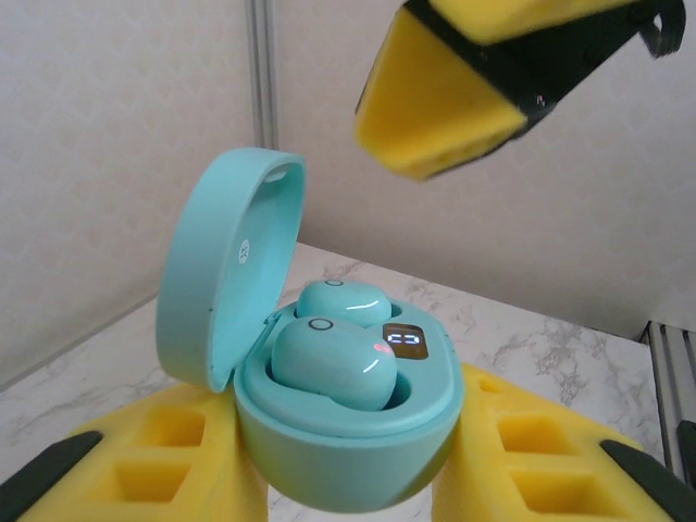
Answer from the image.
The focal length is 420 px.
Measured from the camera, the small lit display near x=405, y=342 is 81 mm away.
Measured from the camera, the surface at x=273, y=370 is 69 mm away.
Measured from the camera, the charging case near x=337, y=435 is 57 mm away.
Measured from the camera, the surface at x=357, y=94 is 736 mm away.
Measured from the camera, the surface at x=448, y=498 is 67 mm away.
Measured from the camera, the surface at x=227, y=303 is 79 mm away.
